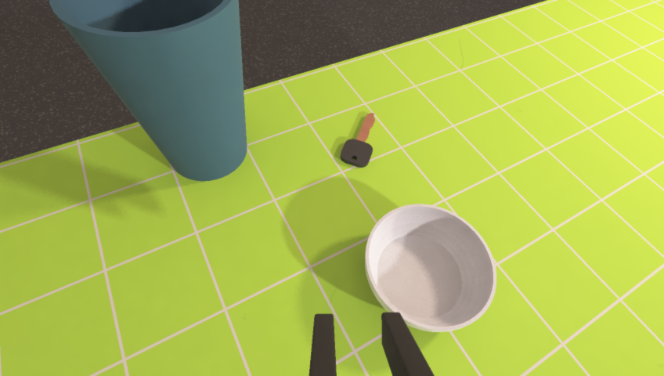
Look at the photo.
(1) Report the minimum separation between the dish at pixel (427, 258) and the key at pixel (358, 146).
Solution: 0.050 metres
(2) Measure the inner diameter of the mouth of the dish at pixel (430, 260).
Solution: 0.065 metres
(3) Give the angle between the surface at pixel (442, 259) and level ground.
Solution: 0 deg
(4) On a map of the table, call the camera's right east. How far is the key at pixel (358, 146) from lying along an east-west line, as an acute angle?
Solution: 70 deg
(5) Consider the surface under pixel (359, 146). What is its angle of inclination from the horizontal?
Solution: 0 deg
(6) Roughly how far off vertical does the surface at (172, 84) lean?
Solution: 6 deg
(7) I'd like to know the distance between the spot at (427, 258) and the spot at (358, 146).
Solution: 0.091 metres
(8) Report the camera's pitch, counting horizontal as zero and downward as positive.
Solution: 57 deg
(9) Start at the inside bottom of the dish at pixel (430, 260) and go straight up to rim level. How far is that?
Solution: 0.021 metres
